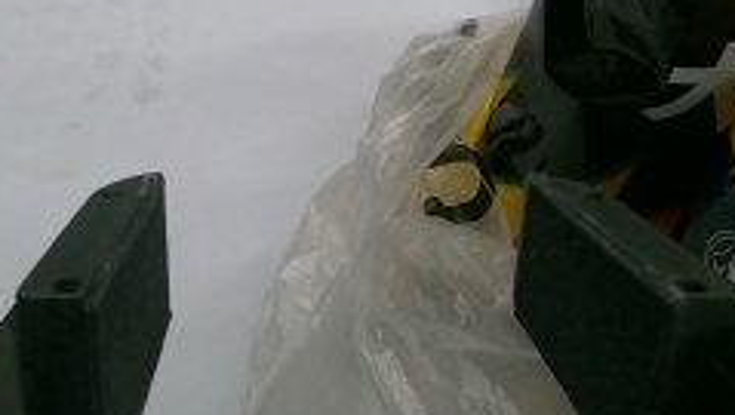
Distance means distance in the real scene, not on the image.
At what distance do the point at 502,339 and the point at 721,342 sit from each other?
12.3cm

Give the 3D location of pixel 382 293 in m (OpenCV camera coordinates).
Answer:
(0.004, 0.026, 0.203)

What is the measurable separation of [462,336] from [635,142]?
71 mm

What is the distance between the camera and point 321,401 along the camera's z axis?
18.8 centimetres

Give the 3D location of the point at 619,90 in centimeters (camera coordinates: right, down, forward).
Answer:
(5.4, -2.6, 15.4)

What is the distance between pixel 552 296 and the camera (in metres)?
0.098

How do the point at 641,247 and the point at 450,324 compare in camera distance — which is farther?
the point at 450,324

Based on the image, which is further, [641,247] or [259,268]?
[259,268]

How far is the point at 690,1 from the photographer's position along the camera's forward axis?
0.444 ft

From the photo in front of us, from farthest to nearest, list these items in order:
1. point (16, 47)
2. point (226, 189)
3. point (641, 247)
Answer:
point (16, 47)
point (226, 189)
point (641, 247)

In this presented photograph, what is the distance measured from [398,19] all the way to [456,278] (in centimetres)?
18.6

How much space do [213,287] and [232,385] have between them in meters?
0.035

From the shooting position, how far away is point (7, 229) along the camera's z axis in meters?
0.210

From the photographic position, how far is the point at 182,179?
24.2 cm

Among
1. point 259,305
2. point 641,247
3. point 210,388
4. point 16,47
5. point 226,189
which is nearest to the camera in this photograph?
point 641,247

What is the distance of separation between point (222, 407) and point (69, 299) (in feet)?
0.439

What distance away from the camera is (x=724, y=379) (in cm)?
7.4

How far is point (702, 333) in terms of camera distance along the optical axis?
7.3cm

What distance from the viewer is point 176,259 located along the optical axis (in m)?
0.218

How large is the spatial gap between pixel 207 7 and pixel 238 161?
0.353 ft

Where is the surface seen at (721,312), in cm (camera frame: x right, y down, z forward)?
(3.5, 1.0, 7.3)

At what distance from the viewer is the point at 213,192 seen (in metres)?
0.241
